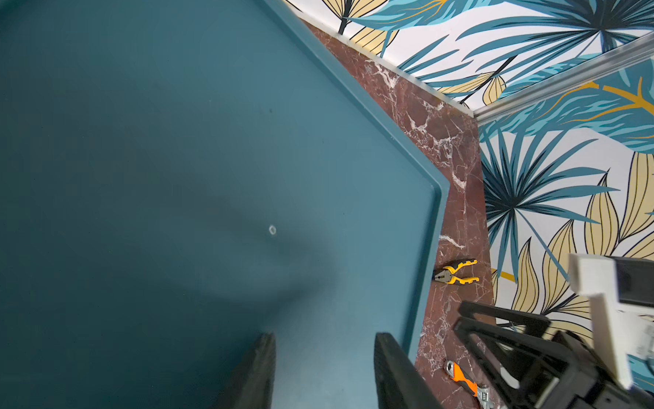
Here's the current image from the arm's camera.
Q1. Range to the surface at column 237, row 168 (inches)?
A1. 4.4

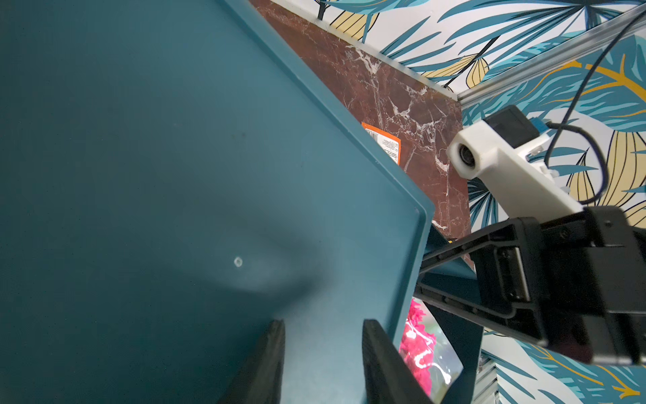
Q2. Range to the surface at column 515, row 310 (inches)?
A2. 5.0

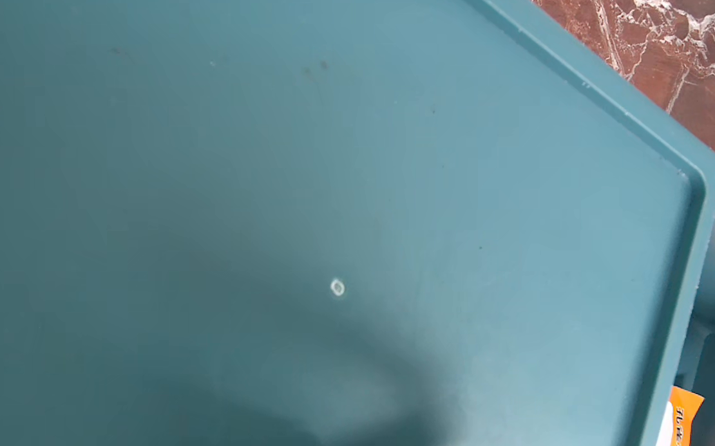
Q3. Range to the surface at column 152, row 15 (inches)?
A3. 4.0

